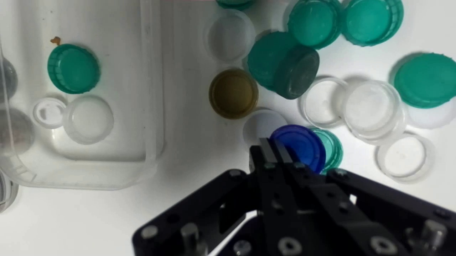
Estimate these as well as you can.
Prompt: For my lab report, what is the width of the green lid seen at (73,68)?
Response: Close to 0.043 m.

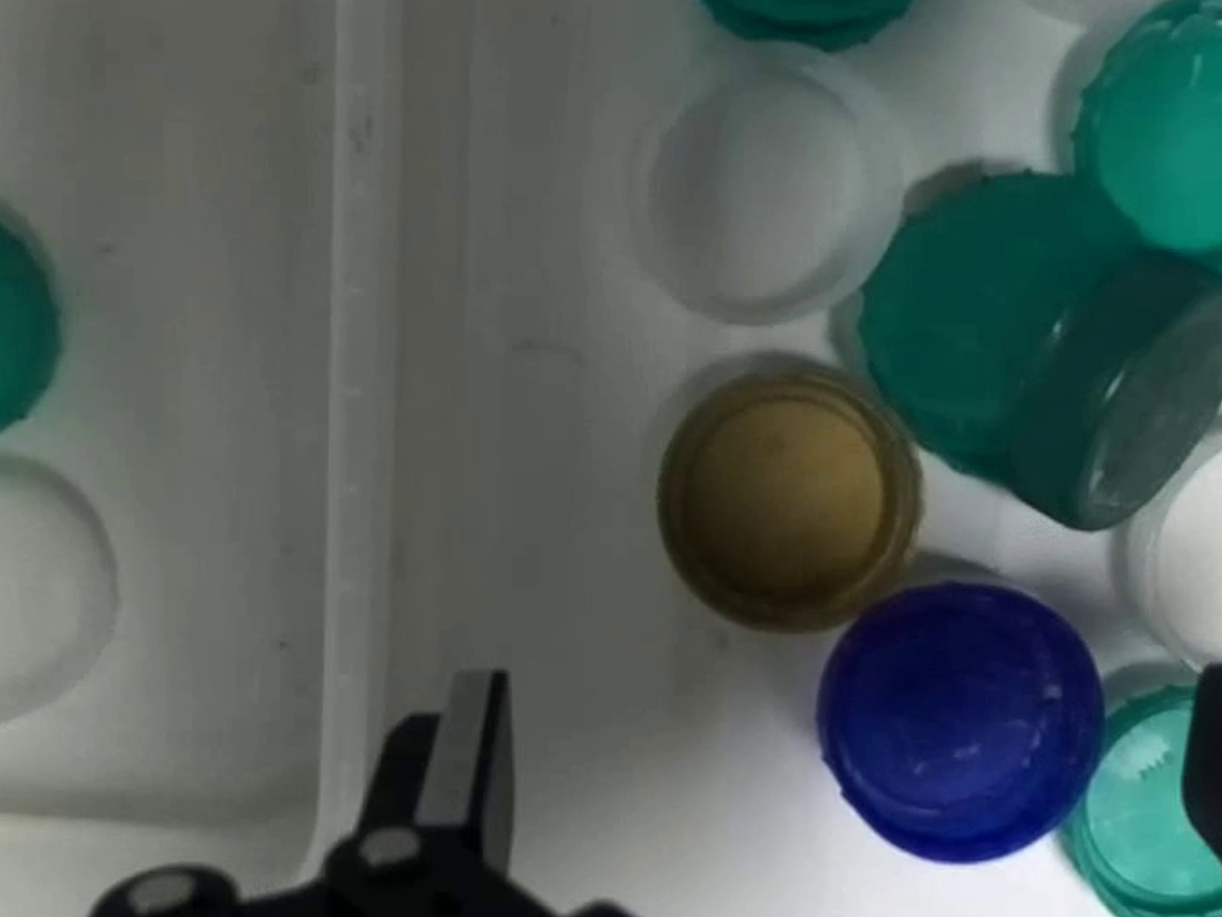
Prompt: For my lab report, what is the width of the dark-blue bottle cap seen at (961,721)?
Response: Close to 0.043 m.

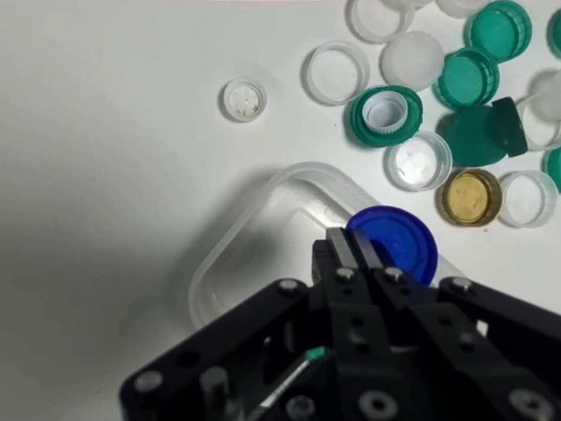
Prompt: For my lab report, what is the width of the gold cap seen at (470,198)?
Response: Close to 0.041 m.

